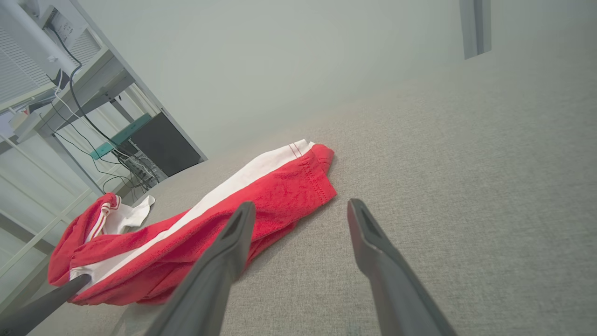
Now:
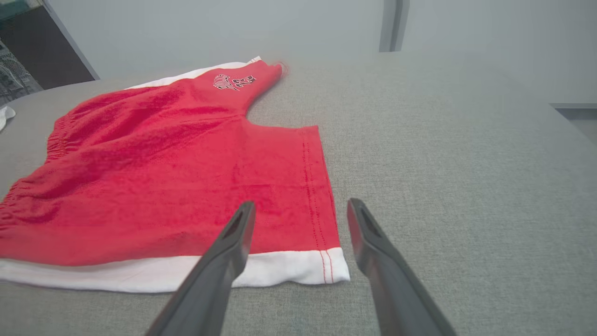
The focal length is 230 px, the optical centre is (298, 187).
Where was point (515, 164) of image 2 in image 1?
out of view
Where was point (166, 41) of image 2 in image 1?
[253, 114]
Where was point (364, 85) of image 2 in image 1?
[491, 92]
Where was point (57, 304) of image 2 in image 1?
out of view
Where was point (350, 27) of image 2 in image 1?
[426, 44]
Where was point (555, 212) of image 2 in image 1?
out of view
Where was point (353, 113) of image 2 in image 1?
[498, 126]
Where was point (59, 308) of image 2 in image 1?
out of view
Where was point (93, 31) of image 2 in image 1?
[198, 122]
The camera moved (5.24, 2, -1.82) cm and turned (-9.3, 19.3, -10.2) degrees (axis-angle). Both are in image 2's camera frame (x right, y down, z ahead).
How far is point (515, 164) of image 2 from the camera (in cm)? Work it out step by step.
Match in image 1: out of view, so can't triangulate
Depth ~ 19.8 cm
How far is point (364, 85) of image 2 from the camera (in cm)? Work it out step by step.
Match in image 1: (491, 92)
Lens distortion: too large to triangulate
Depth ~ 30.1 cm
